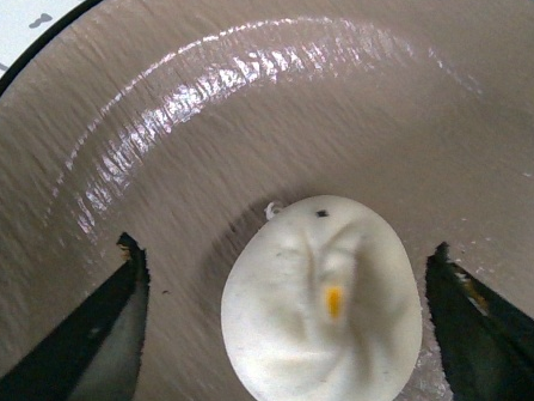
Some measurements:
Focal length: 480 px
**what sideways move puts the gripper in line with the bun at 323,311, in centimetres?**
right 1.2 cm

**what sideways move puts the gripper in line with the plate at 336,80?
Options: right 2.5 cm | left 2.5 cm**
right 2.5 cm

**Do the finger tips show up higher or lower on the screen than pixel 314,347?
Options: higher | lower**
higher

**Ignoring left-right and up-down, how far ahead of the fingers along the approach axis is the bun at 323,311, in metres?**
0.008 m

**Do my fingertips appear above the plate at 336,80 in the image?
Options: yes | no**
no

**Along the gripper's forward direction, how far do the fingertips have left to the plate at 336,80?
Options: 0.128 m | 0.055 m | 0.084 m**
0.084 m

